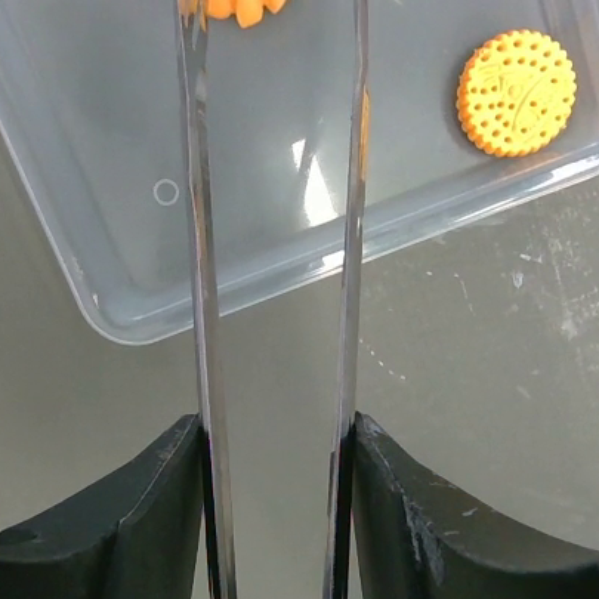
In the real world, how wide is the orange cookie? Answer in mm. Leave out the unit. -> 48
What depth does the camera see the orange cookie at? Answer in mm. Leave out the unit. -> 231
